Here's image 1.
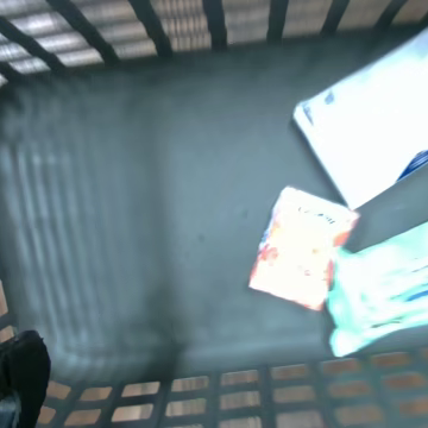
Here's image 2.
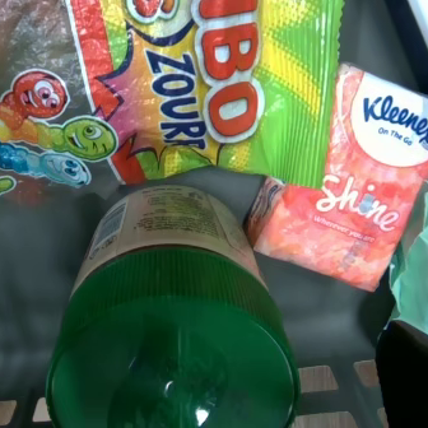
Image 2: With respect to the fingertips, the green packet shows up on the left side of the frame.
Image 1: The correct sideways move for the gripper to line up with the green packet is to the right.
